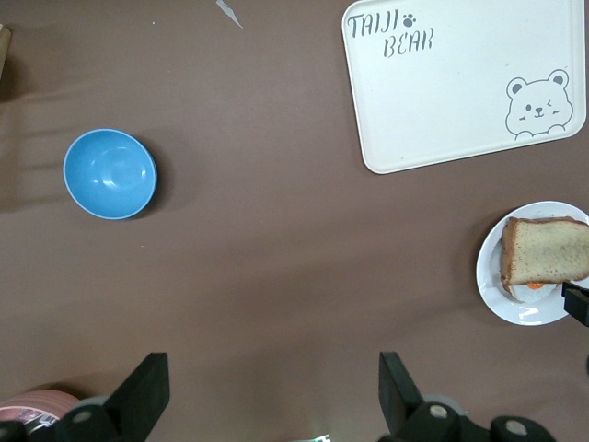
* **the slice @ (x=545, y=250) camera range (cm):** 57.1
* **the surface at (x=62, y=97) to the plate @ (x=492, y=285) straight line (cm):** 78.2
